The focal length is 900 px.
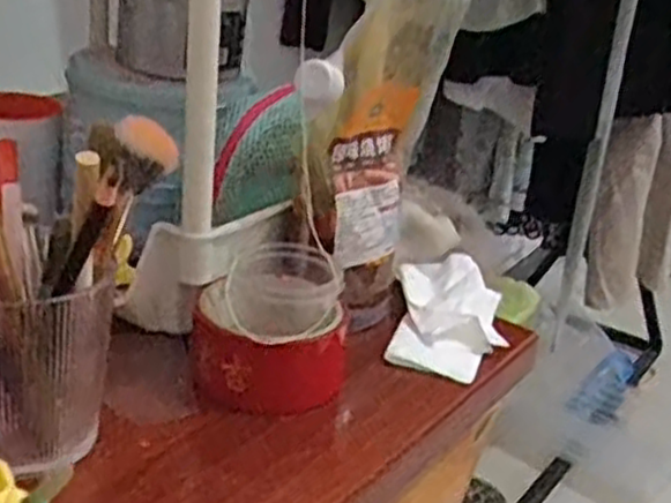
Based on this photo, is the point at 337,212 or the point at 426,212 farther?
the point at 426,212

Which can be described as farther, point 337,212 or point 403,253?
point 403,253

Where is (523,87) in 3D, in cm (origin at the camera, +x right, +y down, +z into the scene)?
(25.4, -22.2, 121.3)

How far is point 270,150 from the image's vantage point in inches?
21.57

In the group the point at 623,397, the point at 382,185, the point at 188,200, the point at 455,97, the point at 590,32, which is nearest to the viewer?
the point at 188,200

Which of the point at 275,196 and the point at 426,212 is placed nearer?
the point at 275,196

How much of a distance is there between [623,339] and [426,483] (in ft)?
5.408

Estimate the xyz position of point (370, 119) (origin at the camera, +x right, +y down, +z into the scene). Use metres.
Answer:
(0.023, -0.086, 0.585)

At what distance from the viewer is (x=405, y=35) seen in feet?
1.893

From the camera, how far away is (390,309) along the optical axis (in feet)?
1.989

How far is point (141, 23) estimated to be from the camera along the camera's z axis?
1.968 ft

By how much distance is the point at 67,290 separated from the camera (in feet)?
1.282

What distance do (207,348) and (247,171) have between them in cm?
11.6

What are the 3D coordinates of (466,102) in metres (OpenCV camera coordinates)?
(0.188, -0.215, 1.293)

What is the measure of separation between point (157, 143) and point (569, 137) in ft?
3.223

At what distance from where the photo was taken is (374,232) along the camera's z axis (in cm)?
58.9

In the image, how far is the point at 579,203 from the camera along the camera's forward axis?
1.364m

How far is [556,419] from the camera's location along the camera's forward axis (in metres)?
1.835

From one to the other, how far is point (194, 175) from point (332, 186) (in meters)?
0.094

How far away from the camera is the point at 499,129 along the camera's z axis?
1.313 m

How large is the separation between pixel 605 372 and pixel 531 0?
1.079m

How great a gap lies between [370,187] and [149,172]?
0.228m

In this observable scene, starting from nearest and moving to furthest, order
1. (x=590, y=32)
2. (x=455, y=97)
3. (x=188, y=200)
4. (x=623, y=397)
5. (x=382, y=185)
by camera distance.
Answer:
(x=188, y=200)
(x=382, y=185)
(x=590, y=32)
(x=455, y=97)
(x=623, y=397)
